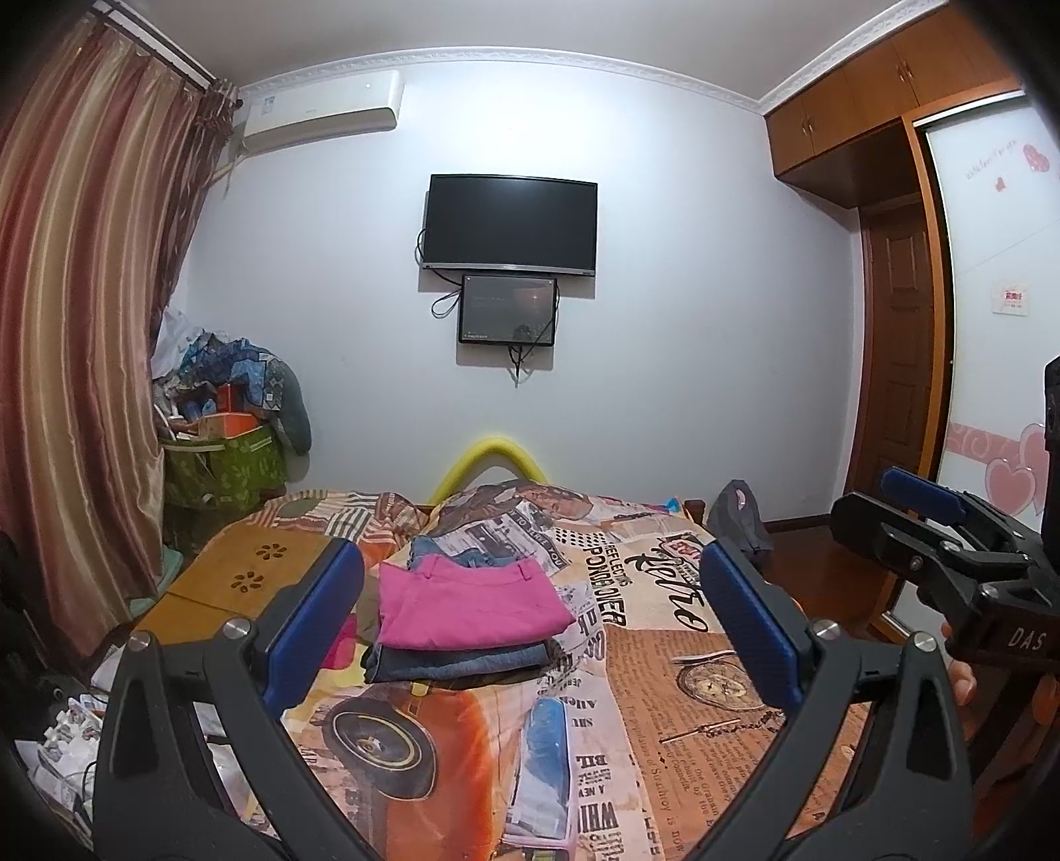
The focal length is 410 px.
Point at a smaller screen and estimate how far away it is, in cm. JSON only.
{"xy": [507, 310], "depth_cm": 161.6}
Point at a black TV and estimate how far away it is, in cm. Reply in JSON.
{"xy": [511, 226], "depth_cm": 155.1}
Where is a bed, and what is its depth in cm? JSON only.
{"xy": [695, 669], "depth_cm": 46.4}
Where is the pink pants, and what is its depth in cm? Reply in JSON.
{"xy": [468, 600], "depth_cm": 53.2}
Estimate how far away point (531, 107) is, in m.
1.498
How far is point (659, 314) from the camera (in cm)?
175.3
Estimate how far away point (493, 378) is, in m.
1.742
